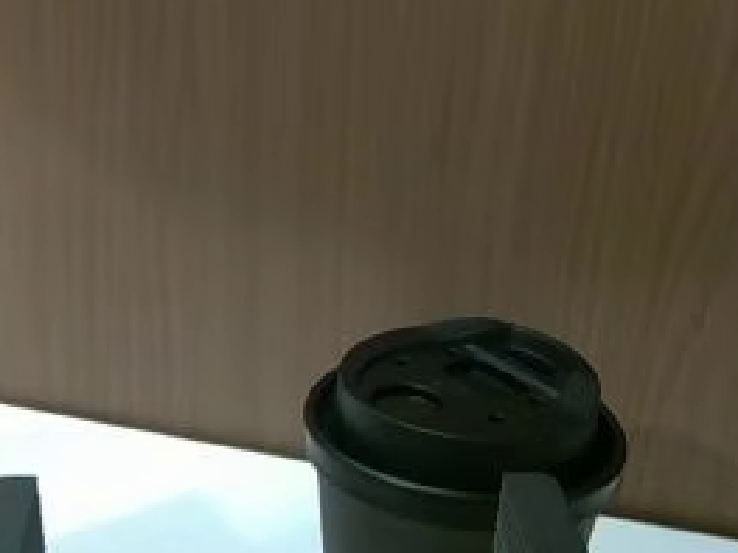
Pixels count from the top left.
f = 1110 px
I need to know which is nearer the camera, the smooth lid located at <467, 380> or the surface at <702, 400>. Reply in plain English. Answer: the smooth lid located at <467, 380>
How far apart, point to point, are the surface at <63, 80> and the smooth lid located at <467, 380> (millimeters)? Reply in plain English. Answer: roughly 219 millimetres
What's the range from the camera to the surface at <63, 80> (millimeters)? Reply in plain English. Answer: The camera is 435 millimetres from the surface at <63, 80>.
